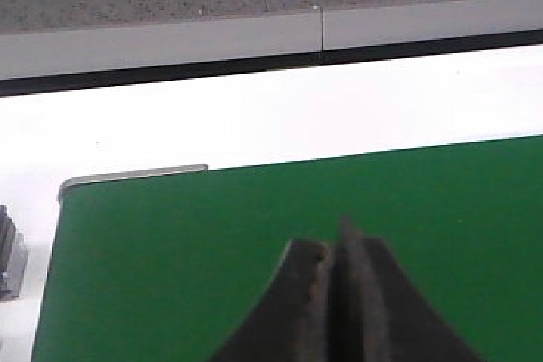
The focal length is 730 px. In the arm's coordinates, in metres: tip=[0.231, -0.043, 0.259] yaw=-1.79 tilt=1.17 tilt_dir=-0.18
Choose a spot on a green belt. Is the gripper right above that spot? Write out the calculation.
Green belt: at (539, 243)
Where the gripper would land: below the image
Gap right in the image: about 0.094 m
Gap up in the image: about 0.159 m
Image right, in the arm's axes = (cos(yaw), sin(yaw)) = (cos(-1.79), sin(-1.79)) = (-0.217, -0.976)
Image up, in the arm's axes = (-sin(yaw), cos(yaw)) = (0.976, -0.217)
Move = gap right * image right + gap up * image up = 0.094 * (-0.217, -0.976) + 0.159 * (0.976, -0.217) = (0.135, -0.126) m
Goal = tip + move = (0.231, -0.043) + (0.135, -0.126) = (0.366, -0.169) m
Distance to move = sqrt(0.135^2 + (-0.126)^2) = 0.185 m
Lined up (within 0.02 m)? 0.185 >= 0.02, so no
